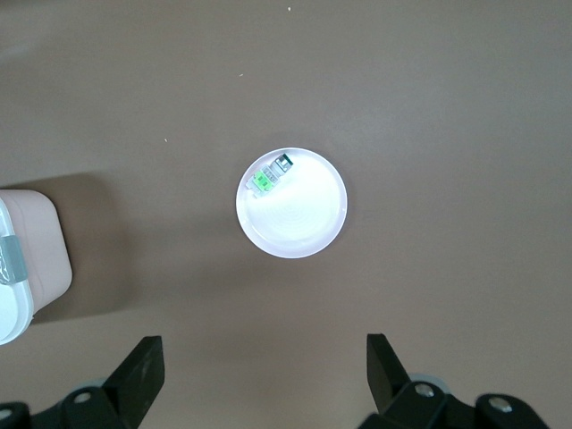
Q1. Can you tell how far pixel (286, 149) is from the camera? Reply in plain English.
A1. 56.4 centimeters from the camera.

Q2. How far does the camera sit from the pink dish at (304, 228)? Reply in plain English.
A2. It's roughly 59.0 centimeters from the lens.

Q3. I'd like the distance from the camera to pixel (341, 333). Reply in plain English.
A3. The camera is 61.7 centimeters from pixel (341, 333).

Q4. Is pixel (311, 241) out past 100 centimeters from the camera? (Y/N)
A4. N.

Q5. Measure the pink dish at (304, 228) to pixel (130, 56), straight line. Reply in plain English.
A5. Just about 40.7 centimeters.

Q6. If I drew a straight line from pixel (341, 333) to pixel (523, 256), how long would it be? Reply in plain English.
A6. Around 33.8 centimeters.

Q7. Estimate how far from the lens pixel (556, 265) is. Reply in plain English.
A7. Maybe 58.3 centimeters.

